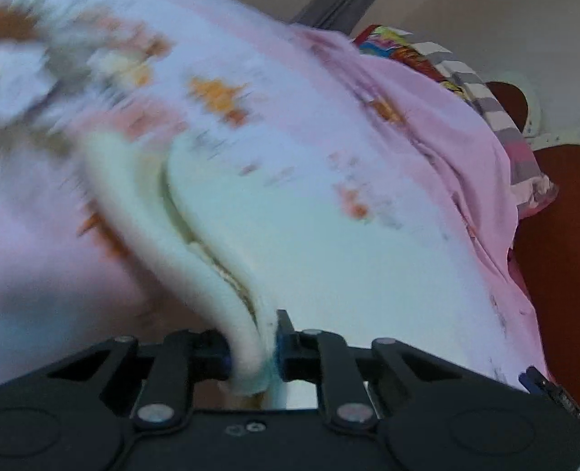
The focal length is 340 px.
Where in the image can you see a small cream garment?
(311, 255)

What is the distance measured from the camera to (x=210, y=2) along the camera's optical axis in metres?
0.552

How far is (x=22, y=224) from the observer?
128mm

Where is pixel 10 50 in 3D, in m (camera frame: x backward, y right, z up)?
(-0.169, -0.219, 0.152)

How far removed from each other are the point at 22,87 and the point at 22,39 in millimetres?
80

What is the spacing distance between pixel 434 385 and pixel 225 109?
312mm

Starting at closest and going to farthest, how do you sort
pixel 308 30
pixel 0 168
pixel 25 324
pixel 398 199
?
pixel 25 324
pixel 0 168
pixel 398 199
pixel 308 30

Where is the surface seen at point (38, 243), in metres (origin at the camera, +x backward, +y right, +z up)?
(-0.130, -0.121, -0.004)

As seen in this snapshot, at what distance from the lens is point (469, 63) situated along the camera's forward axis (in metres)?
1.221

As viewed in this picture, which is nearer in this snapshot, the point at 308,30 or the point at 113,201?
the point at 113,201

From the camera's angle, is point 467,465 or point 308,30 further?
point 308,30

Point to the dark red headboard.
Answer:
[574, 224]

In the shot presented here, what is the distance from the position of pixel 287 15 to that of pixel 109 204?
1.592 meters

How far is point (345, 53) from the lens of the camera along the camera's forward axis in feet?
2.411

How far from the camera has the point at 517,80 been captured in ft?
3.279

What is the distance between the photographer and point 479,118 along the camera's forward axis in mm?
650

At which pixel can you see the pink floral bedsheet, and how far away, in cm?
[16,246], 12.0 cm

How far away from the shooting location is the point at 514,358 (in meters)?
0.562

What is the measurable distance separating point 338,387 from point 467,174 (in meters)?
0.694

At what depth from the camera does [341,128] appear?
50.8 cm
